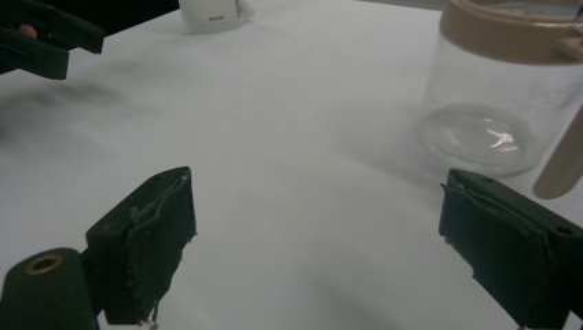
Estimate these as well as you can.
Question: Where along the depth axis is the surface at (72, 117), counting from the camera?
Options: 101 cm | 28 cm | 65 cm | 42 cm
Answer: 28 cm

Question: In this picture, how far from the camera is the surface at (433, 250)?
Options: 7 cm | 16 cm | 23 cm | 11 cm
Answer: 16 cm

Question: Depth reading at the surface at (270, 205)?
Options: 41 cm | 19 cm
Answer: 19 cm

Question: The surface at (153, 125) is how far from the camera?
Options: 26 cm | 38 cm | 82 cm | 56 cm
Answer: 26 cm

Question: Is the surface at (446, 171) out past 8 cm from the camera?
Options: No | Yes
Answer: Yes

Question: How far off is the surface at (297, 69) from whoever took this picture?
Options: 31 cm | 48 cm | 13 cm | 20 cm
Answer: 31 cm

